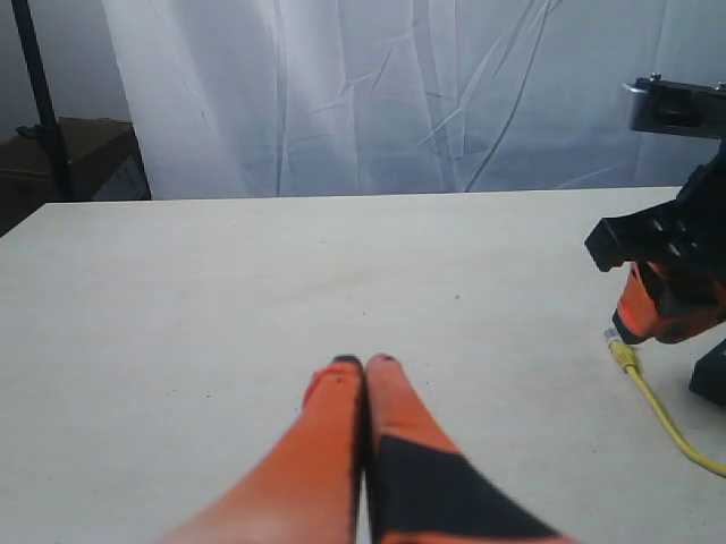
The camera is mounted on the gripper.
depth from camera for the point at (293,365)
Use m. 0.423 metres
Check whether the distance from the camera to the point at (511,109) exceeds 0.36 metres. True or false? True
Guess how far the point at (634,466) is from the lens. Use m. 0.333 metres
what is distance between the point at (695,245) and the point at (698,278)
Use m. 0.023 metres
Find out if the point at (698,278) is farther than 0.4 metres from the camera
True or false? False
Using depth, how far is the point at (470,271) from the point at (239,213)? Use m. 0.293 metres
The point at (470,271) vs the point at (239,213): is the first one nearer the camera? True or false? True
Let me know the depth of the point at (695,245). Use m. 0.279 metres
